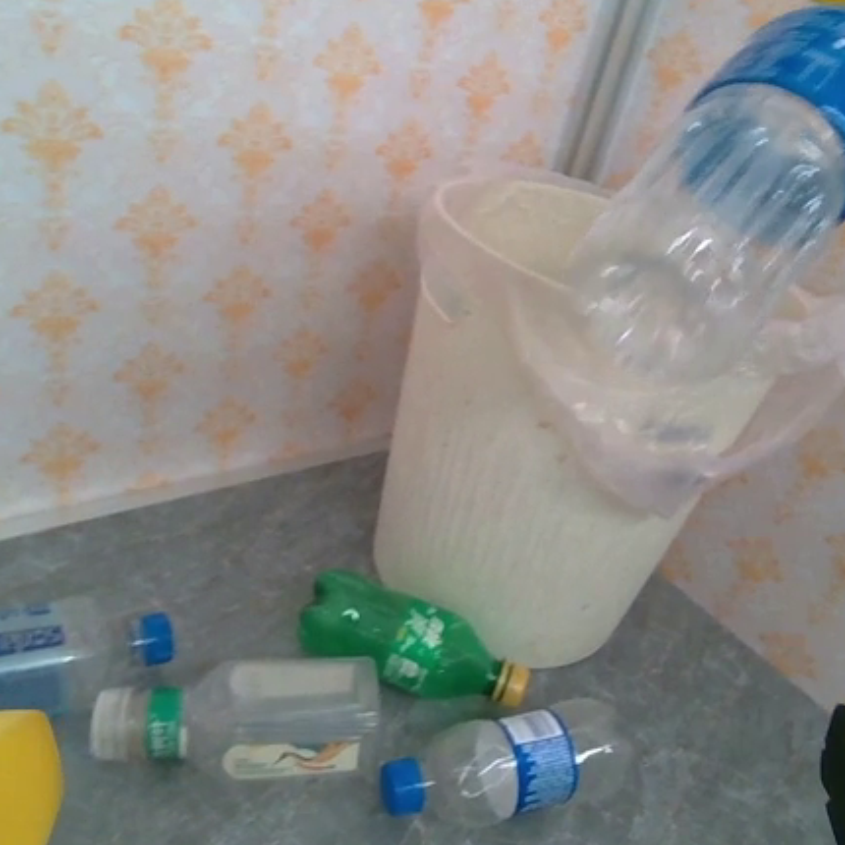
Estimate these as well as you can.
If this photo were rotated 90 degrees counterclockwise, would the blue cap at pixel [401, 773] end up above or below the blue-capped bottle at pixel [42, 655]?
A) above
B) below
=> A)
Shifting my gaze from the blue cap at pixel [401, 773] to the blue-capped bottle at pixel [42, 655] in this shot, do my eyes move left or right?
A) right
B) left
=> B)
